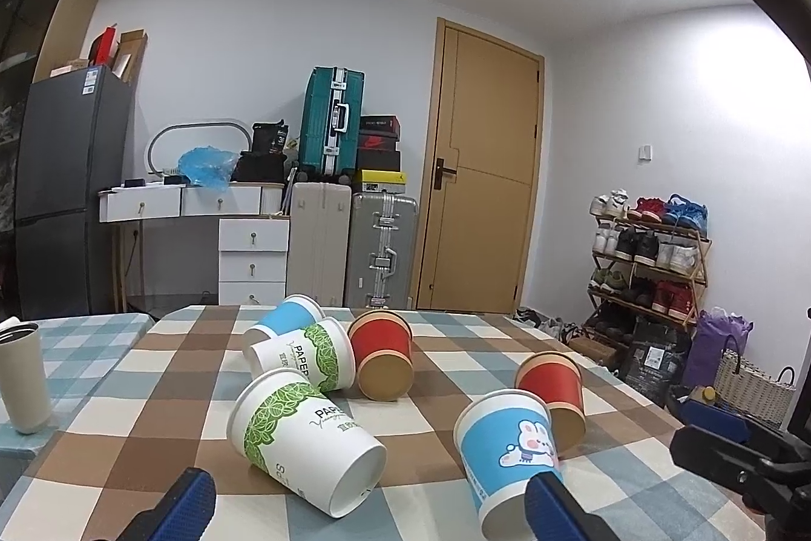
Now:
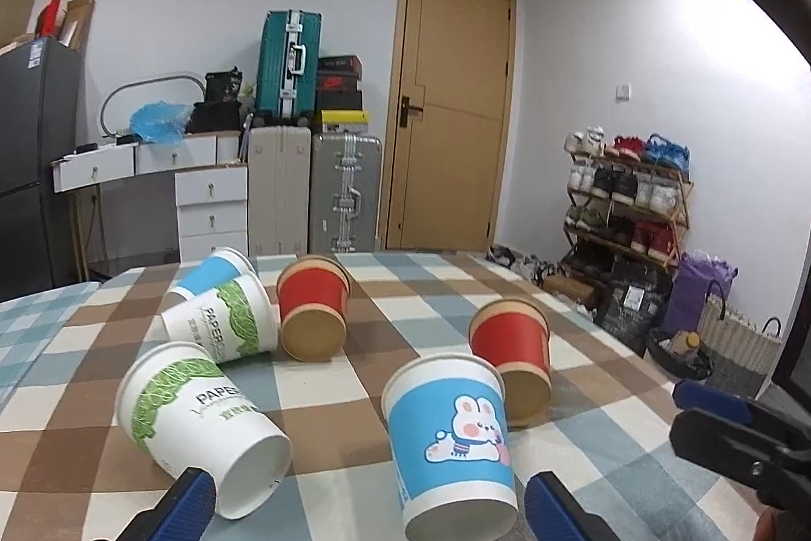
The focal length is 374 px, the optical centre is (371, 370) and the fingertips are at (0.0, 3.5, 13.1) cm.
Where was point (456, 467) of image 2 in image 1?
[523, 470]
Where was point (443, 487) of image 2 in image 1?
[514, 483]
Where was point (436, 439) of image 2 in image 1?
[507, 450]
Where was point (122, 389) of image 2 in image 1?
[238, 402]
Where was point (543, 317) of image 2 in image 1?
[577, 368]
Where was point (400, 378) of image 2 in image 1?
[473, 409]
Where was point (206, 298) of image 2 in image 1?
[293, 337]
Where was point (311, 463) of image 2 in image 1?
[394, 478]
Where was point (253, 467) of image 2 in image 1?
[359, 473]
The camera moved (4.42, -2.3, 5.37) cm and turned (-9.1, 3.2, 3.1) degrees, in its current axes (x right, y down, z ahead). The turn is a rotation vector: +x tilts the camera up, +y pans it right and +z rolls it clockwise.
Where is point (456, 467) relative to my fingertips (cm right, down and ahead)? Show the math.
In image 1: (523, 470)
Lens distortion: too large to triangulate
Estimated depth ~ 16.6 cm
Right of the camera ~ 3.9 cm
Down from the camera ~ 4.5 cm
Offset = (right, down, depth) - fingertips = (3.9, 4.5, 16.6) - (0.0, 3.5, 13.1) = (3.9, 1.0, 3.5) cm
If I closed now, would that point be between the fingertips? no
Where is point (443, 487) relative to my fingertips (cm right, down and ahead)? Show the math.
In image 1: (514, 483)
Lens distortion: too large to triangulate
Estimated depth ~ 16.2 cm
Right of the camera ~ 3.3 cm
Down from the camera ~ 5.3 cm
Offset = (right, down, depth) - fingertips = (3.3, 5.3, 16.2) - (0.0, 3.5, 13.1) = (3.3, 1.8, 3.1) cm
If I closed now, would that point be between the fingertips? no
